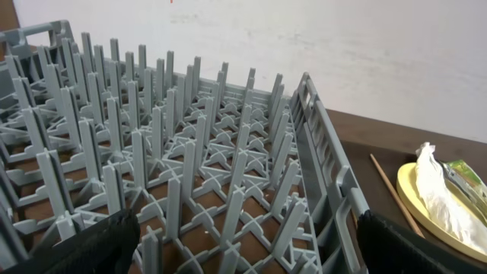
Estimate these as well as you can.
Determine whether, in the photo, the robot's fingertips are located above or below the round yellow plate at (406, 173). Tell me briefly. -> In the photo, the robot's fingertips are below the round yellow plate at (406, 173).
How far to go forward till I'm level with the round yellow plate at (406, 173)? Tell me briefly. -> Estimated 0.274 m.
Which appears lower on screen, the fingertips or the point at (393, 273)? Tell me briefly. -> In the shot, the point at (393, 273) appears lower than the fingertips.
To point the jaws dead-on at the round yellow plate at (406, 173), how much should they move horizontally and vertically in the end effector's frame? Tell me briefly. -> Go 0.273 m right and 0.165 m down.
